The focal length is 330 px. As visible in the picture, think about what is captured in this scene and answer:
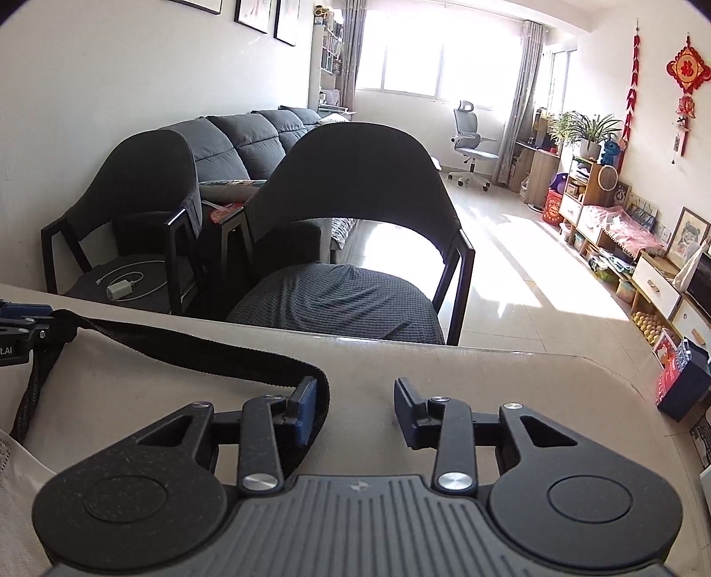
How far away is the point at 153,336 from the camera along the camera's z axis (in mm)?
175

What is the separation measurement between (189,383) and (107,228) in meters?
1.16

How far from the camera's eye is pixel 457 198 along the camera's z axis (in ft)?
10.84

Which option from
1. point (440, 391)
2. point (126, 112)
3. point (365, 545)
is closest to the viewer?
point (365, 545)

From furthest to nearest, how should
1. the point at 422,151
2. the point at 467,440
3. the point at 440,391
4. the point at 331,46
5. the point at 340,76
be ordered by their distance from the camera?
the point at 340,76
the point at 331,46
the point at 422,151
the point at 440,391
the point at 467,440

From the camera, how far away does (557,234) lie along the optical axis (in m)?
2.79

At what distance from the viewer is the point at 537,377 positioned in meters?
0.19

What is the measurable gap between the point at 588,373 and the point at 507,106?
4874mm

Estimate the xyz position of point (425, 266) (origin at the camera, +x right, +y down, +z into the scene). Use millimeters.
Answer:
(395, -246, 1954)

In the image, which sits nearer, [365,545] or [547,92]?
[365,545]

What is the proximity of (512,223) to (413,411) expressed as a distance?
3197mm

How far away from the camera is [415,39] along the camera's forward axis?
337.2 cm

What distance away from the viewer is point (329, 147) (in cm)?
74.4

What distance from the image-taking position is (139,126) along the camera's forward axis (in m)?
0.97

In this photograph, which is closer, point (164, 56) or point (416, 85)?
point (164, 56)

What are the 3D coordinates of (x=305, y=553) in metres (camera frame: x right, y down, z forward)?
(-0.008, 0.036, 0.039)

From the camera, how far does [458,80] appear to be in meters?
3.62

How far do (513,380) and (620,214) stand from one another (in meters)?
2.78

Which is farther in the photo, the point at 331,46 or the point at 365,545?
the point at 331,46

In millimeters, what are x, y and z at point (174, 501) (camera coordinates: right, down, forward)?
(-32, 34, 45)

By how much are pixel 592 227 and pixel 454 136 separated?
2.20 metres

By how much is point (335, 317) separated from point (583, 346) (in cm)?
139.8
